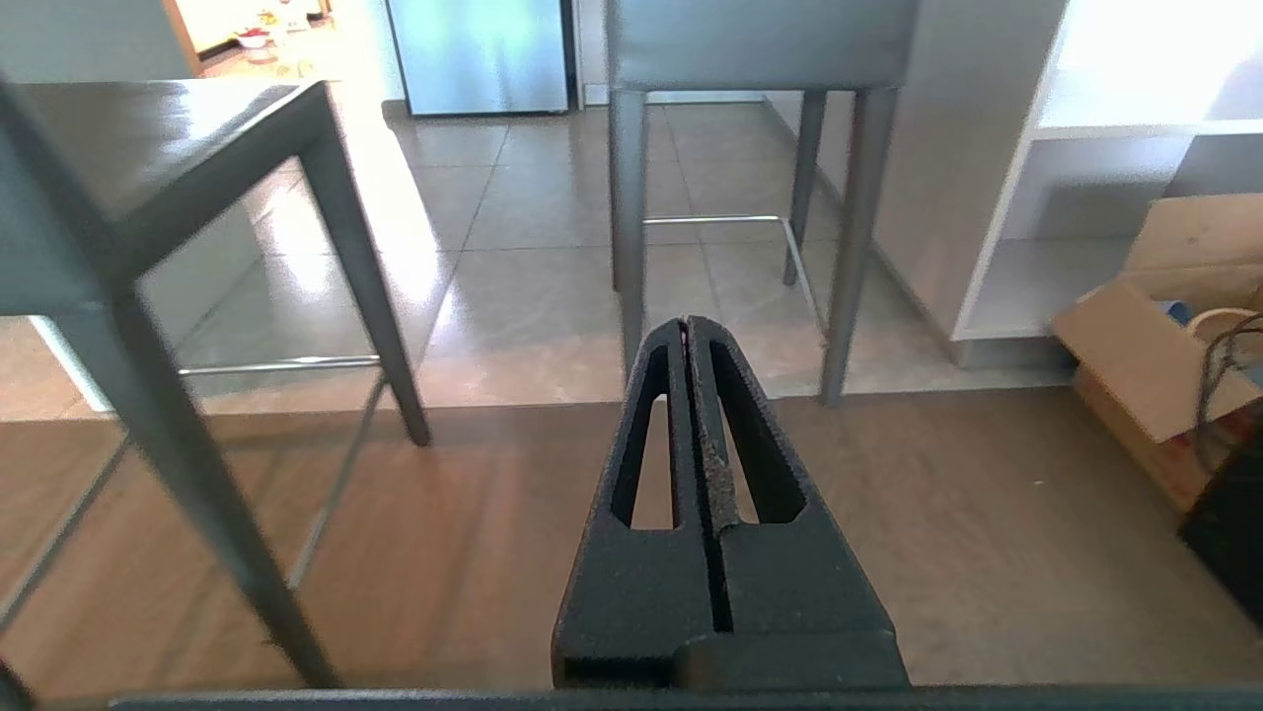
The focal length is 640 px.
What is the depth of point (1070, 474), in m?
1.015
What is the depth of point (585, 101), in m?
2.647
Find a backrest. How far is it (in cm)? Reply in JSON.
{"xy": [704, 45], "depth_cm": 79.8}
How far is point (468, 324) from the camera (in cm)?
137.1
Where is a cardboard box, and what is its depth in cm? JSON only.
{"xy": [1195, 260], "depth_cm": 104.6}
